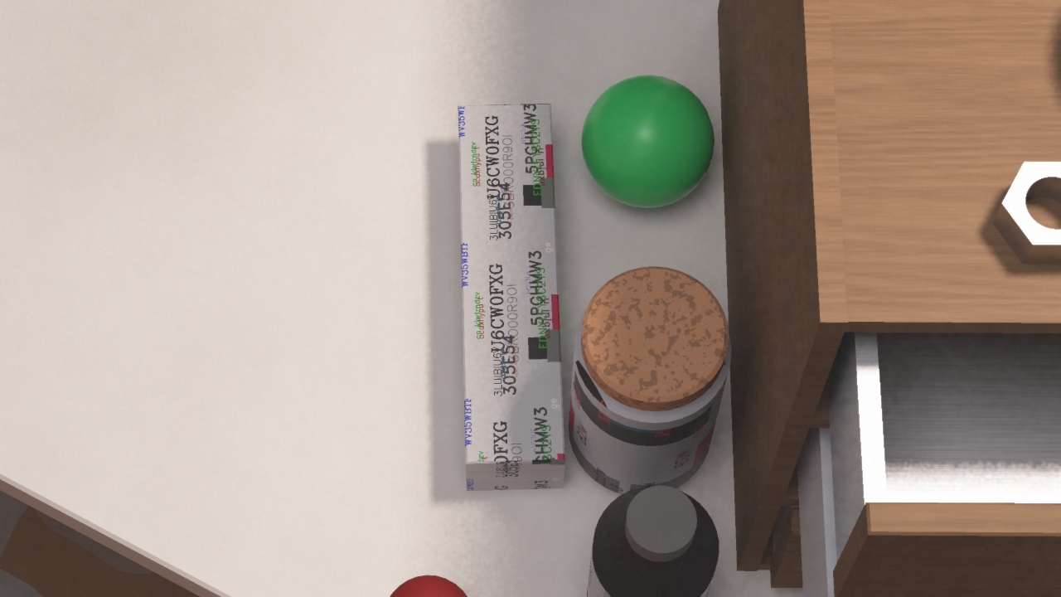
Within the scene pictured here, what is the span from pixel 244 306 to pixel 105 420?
3.51 inches

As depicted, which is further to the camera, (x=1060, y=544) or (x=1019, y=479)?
(x=1019, y=479)

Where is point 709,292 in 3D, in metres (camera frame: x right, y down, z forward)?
(0.079, -0.003, 0.986)

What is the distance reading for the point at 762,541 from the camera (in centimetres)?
102.6

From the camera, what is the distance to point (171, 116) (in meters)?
1.163

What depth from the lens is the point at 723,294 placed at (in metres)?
1.126

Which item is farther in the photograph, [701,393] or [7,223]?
[7,223]

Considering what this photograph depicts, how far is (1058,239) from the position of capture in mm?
779

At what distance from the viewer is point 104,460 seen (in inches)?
42.85

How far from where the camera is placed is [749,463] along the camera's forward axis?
1015 mm

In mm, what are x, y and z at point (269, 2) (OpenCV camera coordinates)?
(-139, -157, 1190)

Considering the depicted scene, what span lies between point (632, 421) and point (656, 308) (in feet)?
0.168

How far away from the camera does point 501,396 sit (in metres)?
1.059

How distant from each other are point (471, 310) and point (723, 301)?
0.442 ft

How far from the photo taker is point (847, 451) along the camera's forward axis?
0.828m

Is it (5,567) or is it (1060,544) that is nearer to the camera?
(1060,544)

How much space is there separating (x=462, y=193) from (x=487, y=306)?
0.062 metres
